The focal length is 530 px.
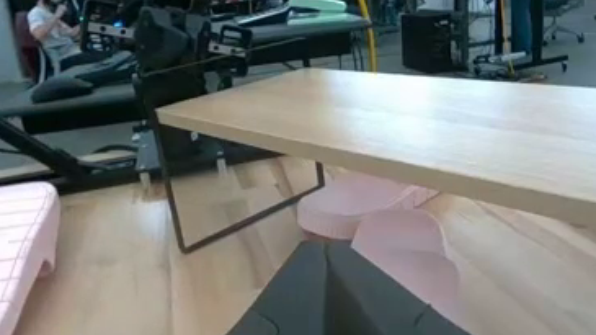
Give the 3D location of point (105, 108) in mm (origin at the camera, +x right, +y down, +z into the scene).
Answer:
(-424, -129, 1138)

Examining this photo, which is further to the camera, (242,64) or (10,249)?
(242,64)

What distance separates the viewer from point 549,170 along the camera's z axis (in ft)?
0.83

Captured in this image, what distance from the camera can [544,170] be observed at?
25.2 centimetres

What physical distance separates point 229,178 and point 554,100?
0.43m

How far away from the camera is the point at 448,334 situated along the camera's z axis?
6.7cm

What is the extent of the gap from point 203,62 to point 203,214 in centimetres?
17.2

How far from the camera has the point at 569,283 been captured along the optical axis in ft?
1.38

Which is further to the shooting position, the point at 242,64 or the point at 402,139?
the point at 242,64

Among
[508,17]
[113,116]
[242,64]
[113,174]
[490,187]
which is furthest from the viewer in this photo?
[508,17]

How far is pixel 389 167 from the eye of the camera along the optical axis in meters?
0.29

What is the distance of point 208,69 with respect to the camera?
57.3 cm

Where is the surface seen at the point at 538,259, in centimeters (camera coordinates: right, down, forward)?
(20.3, 7.7, 45.5)

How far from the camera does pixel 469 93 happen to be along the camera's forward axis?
396mm

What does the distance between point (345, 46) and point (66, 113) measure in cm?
61.7

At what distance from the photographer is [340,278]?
0.283 feet

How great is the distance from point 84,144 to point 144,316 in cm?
61.2

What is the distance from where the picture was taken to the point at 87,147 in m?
0.93

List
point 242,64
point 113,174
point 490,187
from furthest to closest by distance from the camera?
point 113,174, point 242,64, point 490,187

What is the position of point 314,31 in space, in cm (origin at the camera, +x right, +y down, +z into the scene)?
(3.1, -26.8, 104.4)

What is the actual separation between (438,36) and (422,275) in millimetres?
3873

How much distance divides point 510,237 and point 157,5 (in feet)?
1.42

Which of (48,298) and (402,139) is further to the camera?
(48,298)
